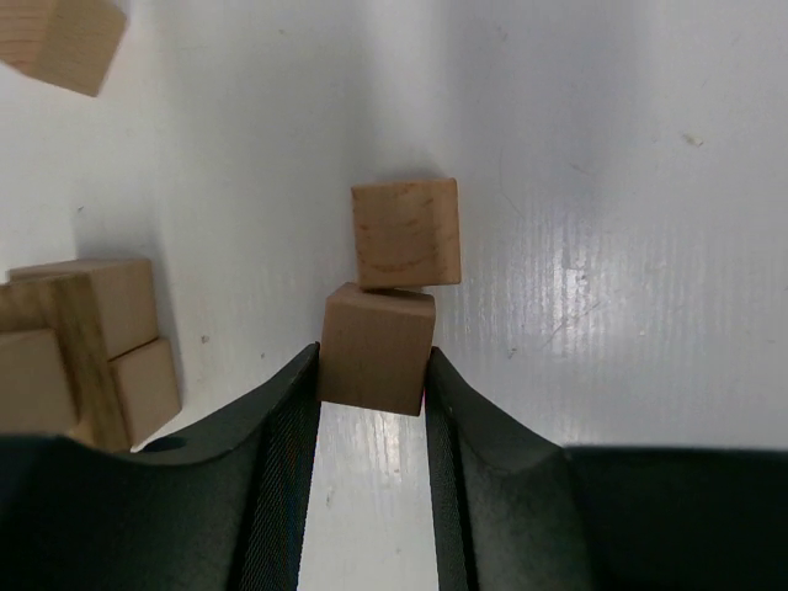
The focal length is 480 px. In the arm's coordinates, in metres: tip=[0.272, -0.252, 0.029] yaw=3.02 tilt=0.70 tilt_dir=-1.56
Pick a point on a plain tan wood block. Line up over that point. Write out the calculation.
Plain tan wood block: at (376, 349)
Spot straight below the gripper: (373, 355)
Error right in the picture ≈ 0.002 m
Error up in the picture ≈ 0.006 m
Picture right, in the arm's axes = (cos(yaw), sin(yaw)) = (cos(3.02), sin(3.02)) = (-0.993, 0.121)
Picture up, in the arm's axes = (-sin(yaw), cos(yaw)) = (-0.121, -0.993)
Move = error right · picture right + error up · picture up = 0.002 · (-0.993, 0.121) + 0.006 · (-0.121, -0.993) = (-0.003, -0.006) m
Goal = tip + move = (0.272, -0.252) + (-0.003, -0.006) = (0.269, -0.258) m
Length of the move = √((-0.003)² + (-0.006)²) = 0.007 m
Lined up before the move (within 0.02 m)? 0.007 < 0.02, so yes
